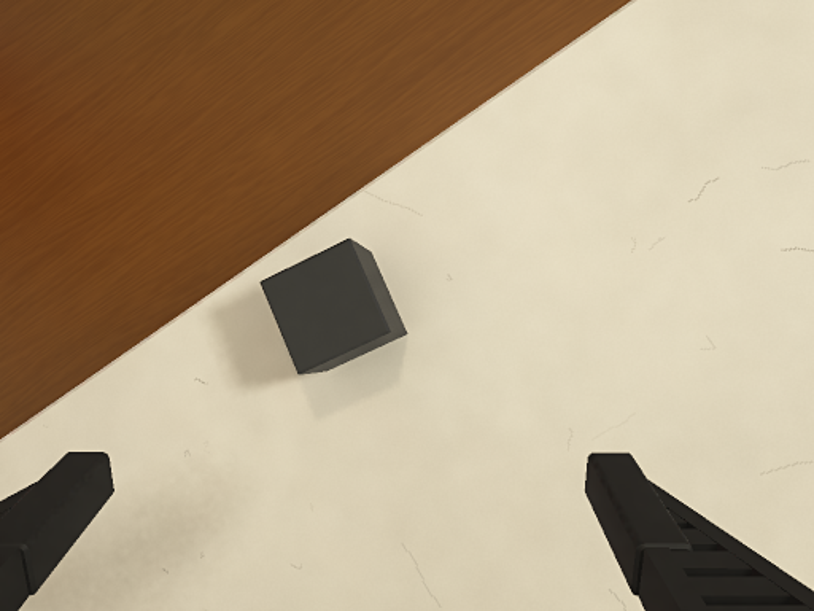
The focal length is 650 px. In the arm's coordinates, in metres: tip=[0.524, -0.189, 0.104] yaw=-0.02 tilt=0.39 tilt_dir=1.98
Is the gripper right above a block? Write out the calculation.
Block: pixel (333, 307)
Spot straight below the gripper: (440, 405)
Gap right in the image ≈ -0.033 m
Gap up in the image ≈ 0.036 m
Image right, in the arm's axes = (cos(yaw), sin(yaw)) = (cos(-0.02), sin(-0.02)) = (1.000, -0.020)
Image up, in the arm's axes = (-sin(yaw), cos(yaw)) = (0.020, 1.000)
Move = gap right * image right + gap up * image up = -0.033 * (1.000, -0.020) + 0.036 * (0.020, 1.000) = (-0.032, 0.037) m
New position = tip + move = (0.524, -0.189) + (-0.032, 0.037) = (0.492, -0.152) m
Distance to move = sqrt((-0.032)^2 + 0.037^2) = 0.049 m
Lined up (within 0.02 m)? 0.049 >= 0.02, so no
